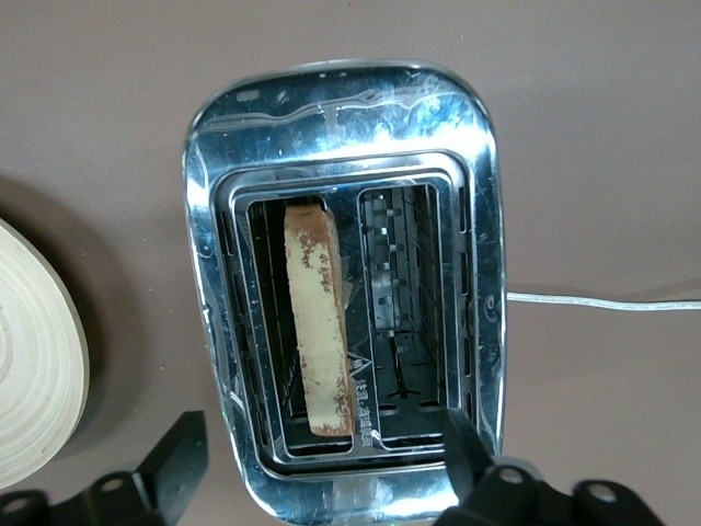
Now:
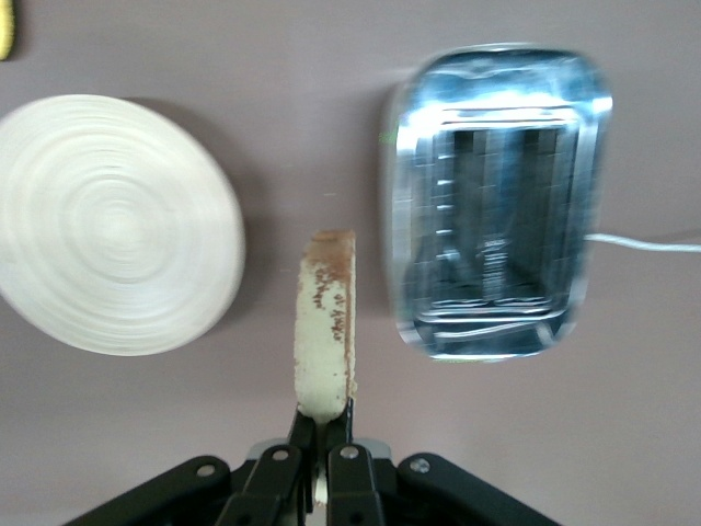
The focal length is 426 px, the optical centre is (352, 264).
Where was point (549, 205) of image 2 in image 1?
[443, 295]
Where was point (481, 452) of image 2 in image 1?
out of view
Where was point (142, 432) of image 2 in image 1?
out of view
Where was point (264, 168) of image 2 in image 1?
[117, 244]
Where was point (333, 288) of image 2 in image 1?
moved
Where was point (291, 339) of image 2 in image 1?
hidden
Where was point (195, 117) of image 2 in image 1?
[22, 188]
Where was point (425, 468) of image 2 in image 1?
on the gripper
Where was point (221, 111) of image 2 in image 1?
[54, 177]
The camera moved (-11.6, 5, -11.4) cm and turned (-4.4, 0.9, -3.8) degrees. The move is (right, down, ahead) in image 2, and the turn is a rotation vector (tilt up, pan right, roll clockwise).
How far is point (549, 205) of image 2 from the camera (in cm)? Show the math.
In image 1: (443, 295)
Lens distortion: small
With the camera's turn undone = (443, 295) rotated by (4.4, -0.9, 3.8) degrees = (435, 268)
Disparity in x = 435 - 549 = -114 px
Pixels from centre = 435 - 352 = 83 px
Depth = (focal length · move right - pixels from centre · move ahead) / disparity = (426 · (-11.6) - 83 · (-11.4)) / (-114) = (-4941.6 - (-946.2)) / (-114) = -3995.4 / (-114) = 35.0 cm
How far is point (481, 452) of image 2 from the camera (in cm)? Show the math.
In image 1: out of view, so can't triangulate
Depth by eye ≈ 61.6 cm
